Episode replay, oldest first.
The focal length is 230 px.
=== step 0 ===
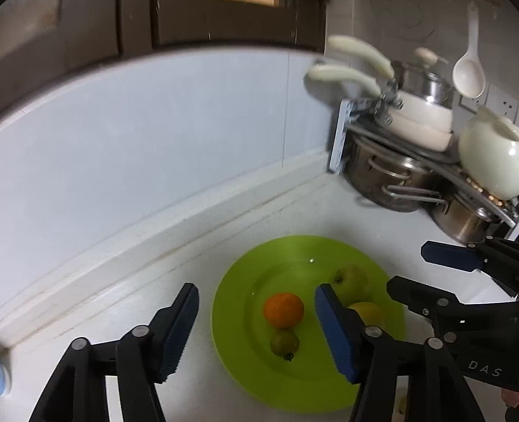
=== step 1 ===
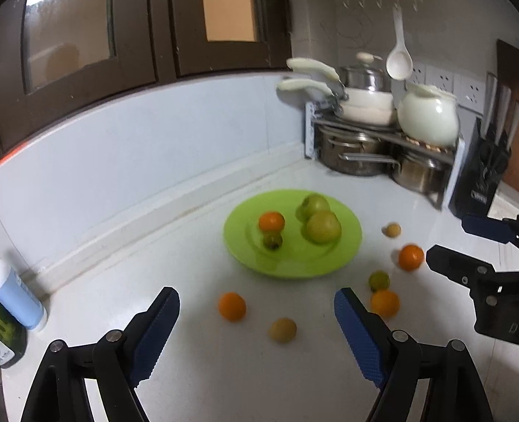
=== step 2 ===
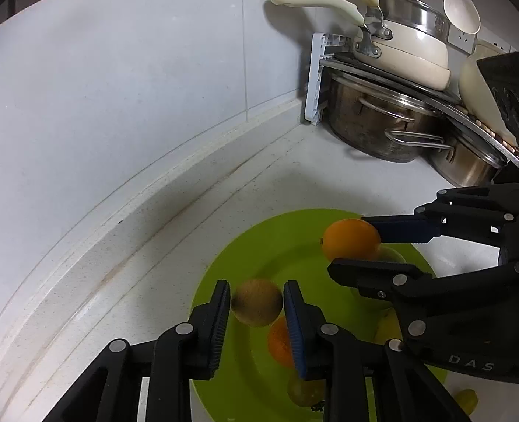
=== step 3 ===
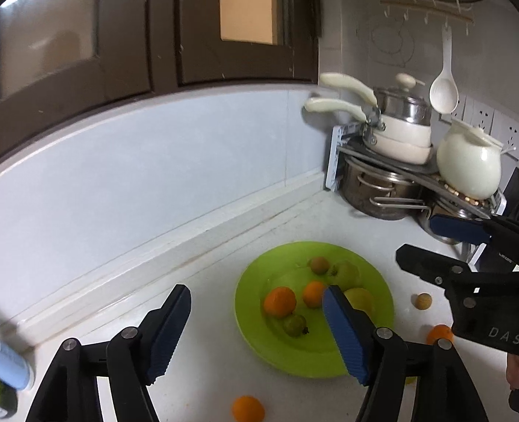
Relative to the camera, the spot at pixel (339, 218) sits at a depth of 47 centimeters.
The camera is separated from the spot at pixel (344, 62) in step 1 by 53 centimeters.
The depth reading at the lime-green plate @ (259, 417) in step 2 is 10 centimeters.
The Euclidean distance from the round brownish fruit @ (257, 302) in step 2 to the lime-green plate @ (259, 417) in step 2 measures 9 centimeters.
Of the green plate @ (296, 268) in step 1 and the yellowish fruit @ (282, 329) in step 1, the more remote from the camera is the green plate.
